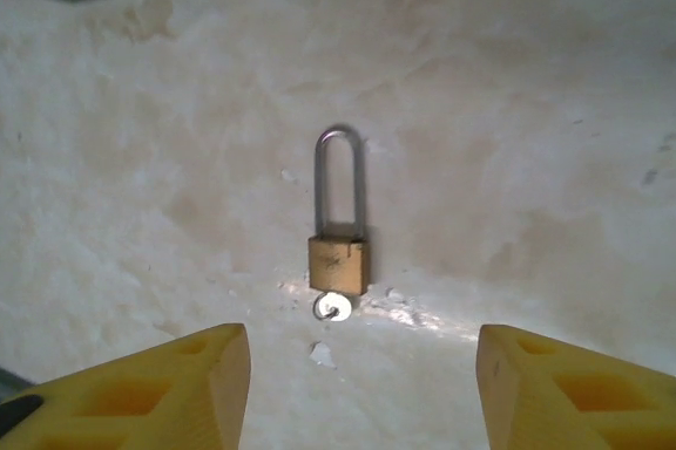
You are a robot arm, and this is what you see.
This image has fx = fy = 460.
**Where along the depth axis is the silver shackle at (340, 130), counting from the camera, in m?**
0.227 m

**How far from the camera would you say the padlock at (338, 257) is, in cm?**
22.1 cm

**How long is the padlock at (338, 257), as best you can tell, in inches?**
3.2 in

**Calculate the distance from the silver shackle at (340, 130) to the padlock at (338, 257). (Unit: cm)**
6.1 cm

